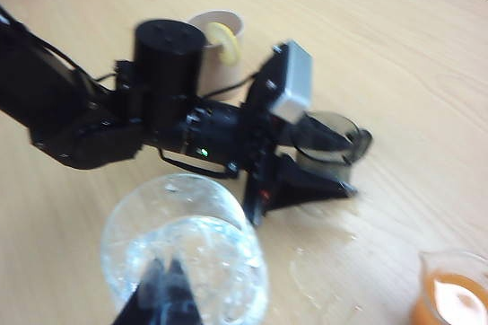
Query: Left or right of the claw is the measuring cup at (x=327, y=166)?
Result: In the photo, the measuring cup at (x=327, y=166) is found to the right of the gripper.
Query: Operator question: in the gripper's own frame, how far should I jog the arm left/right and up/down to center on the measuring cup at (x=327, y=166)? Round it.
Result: The in-plane displacement from the gripper axis to the measuring cup at (x=327, y=166) amounts to 11 centimetres to the right and 15 centimetres down.
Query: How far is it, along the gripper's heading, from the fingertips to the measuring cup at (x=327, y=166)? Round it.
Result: The measuring cup at (x=327, y=166) lies ahead of the gripper tips, along the gripper axis, by 22 centimetres.
